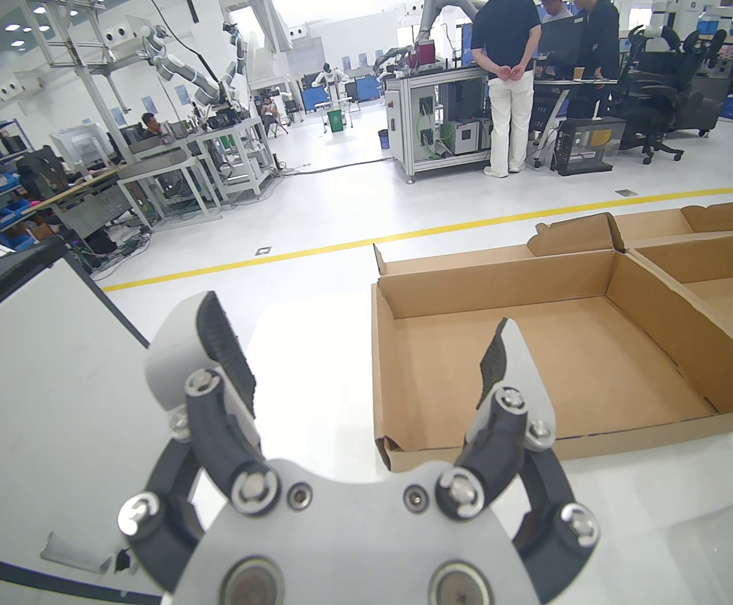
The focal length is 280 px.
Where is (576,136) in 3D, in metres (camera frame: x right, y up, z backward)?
(2.008, 1.558, -2.354)

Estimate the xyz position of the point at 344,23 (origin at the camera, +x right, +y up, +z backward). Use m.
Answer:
(-0.219, 4.723, -4.292)

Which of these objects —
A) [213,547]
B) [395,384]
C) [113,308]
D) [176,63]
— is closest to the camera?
[213,547]

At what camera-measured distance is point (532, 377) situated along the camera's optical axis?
3.54 inches

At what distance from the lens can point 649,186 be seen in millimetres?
2152

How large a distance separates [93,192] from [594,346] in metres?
4.405

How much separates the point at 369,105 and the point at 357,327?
6912mm

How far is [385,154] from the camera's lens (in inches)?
153.79

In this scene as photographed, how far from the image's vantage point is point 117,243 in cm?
315.1

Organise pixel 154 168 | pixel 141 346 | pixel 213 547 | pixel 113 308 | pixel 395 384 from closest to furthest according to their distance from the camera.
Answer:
pixel 213 547 → pixel 395 384 → pixel 113 308 → pixel 141 346 → pixel 154 168

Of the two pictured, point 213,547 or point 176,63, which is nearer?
point 213,547

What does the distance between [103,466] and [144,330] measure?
1782mm

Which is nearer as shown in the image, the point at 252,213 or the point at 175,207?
the point at 252,213

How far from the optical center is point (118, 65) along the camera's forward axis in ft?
9.507

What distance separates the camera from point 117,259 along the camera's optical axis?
2.831 m

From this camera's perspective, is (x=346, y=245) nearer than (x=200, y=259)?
Yes

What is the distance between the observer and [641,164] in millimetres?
2484

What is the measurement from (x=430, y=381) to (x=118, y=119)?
18.097 ft

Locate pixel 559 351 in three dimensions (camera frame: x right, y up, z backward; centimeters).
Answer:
(23.3, -5.2, -30.7)

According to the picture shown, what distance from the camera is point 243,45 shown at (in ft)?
10.818

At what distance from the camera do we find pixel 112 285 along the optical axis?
7.850ft

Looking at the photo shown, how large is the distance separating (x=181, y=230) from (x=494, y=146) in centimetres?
348.7

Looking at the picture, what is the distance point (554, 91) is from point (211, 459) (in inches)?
145.19
